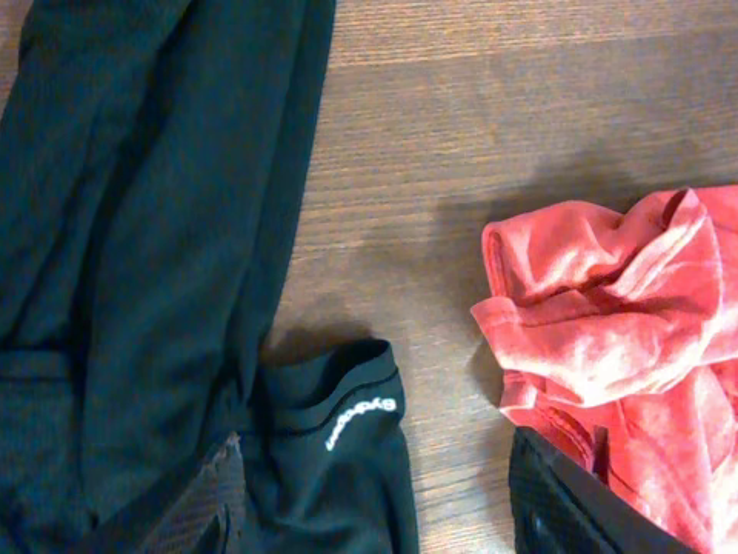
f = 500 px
Measure the straight-line distance from the surface at column 222, row 468 to the surface at column 337, row 70. Answer: 0.251 m.
More than 0.039 m between the camera and the surface at column 222, row 468? Answer yes or no. Answer: Yes.
Does the gap between the lens and the surface at column 337, row 70 exceed 0.5 m? Answer yes or no. Answer: No.
Depth of the surface at column 620, row 373 from the viewer? Answer: 0.233 m.
